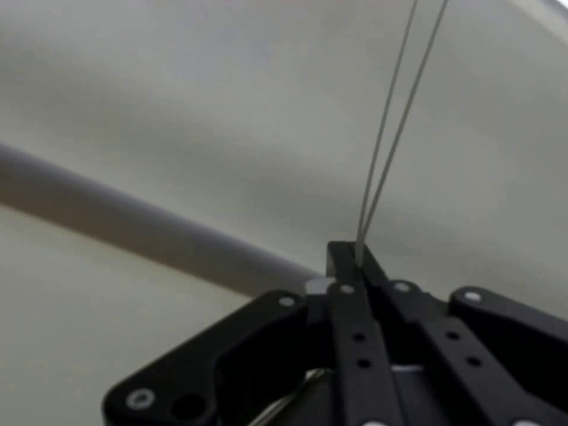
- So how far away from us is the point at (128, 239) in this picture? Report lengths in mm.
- about 194 millimeters
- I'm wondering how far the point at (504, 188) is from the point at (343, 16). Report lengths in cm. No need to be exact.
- about 14 centimeters
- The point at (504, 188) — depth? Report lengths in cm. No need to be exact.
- about 27 centimeters
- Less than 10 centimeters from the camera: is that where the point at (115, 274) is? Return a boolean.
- false
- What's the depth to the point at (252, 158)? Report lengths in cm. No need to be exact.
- about 21 centimeters
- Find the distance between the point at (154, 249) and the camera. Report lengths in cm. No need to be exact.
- about 20 centimeters
